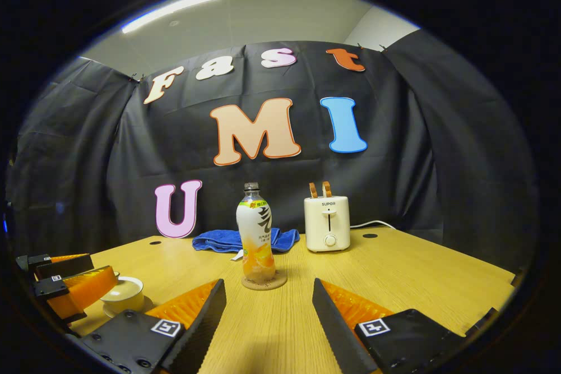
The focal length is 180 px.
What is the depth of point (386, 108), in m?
0.73
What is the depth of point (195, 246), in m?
0.62
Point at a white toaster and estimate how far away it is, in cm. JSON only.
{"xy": [327, 220], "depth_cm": 52.2}
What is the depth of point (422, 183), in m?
0.75
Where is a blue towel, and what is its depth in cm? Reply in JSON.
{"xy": [219, 240], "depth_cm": 63.0}
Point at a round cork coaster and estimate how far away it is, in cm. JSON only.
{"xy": [277, 282], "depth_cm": 34.2}
